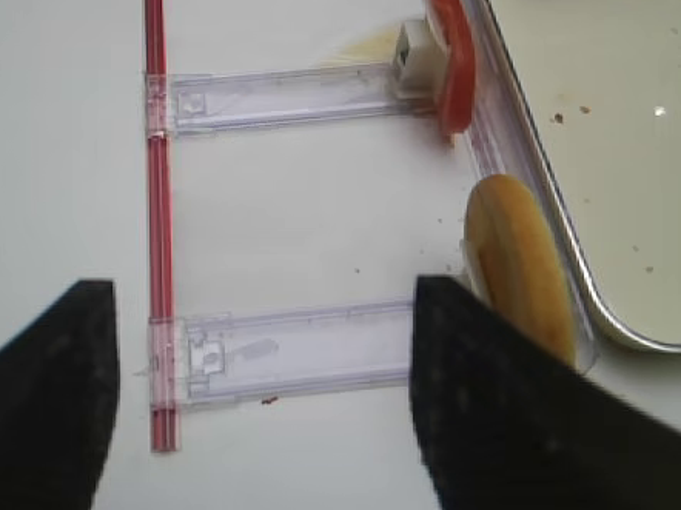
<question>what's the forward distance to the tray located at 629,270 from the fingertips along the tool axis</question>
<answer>7.1 inches.</answer>
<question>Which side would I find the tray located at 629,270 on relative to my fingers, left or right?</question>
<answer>Right.</answer>
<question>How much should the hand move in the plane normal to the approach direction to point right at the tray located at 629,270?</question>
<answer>Right 6.3 inches, down 3.7 inches.</answer>
